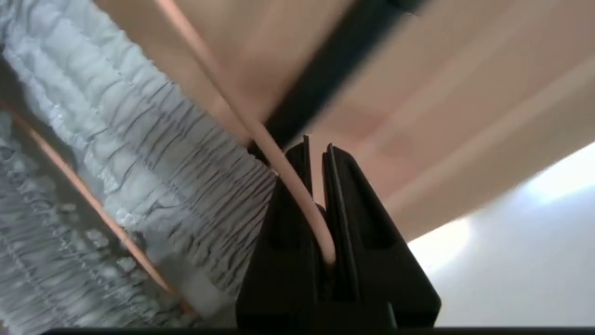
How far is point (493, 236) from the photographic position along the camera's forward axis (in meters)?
0.688

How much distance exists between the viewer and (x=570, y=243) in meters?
0.587

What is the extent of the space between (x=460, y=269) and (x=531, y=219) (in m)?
0.199

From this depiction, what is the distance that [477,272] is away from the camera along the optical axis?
2.335ft

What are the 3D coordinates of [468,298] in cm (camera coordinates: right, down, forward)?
(40.8, 31.2, 72.0)

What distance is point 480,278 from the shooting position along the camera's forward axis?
2.314 ft

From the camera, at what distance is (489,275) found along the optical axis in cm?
69.1

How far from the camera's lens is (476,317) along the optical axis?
70.7 centimetres

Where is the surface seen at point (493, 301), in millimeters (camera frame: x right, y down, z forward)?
(444, 305, 682)

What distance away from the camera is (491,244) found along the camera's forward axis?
69.1cm

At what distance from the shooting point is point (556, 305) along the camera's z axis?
0.603m

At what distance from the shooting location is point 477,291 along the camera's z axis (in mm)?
707

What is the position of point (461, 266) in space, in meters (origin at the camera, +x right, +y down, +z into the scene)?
(0.402, 0.242, 0.738)
